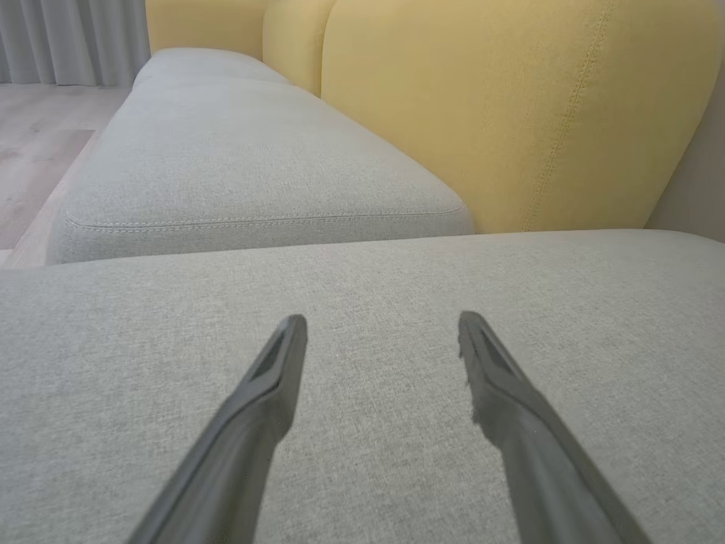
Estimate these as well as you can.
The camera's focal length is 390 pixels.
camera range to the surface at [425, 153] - 782 mm
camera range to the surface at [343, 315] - 236 mm
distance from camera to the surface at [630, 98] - 491 mm
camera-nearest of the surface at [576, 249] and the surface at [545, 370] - the surface at [545, 370]
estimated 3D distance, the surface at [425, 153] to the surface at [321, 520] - 741 mm
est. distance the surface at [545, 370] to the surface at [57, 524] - 222 mm
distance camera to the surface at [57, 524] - 123 mm
